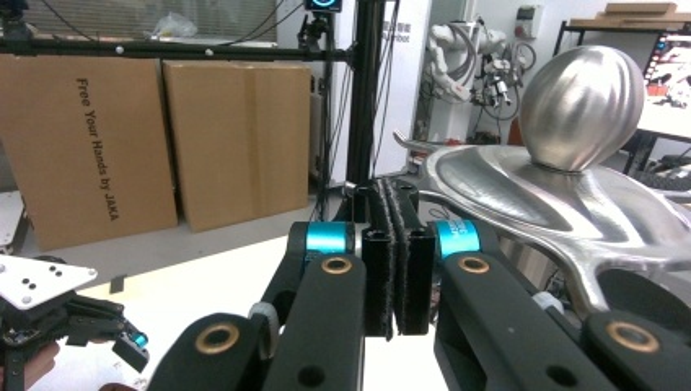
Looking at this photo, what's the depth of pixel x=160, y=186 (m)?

approximately 1.934 m

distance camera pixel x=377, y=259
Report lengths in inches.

approximately 3.3 in

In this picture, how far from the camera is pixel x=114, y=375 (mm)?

approximately 471 mm

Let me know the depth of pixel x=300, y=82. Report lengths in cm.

approximately 206.5 cm

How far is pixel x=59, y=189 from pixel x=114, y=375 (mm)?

approximately 1637 mm

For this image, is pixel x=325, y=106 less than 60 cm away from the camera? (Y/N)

N

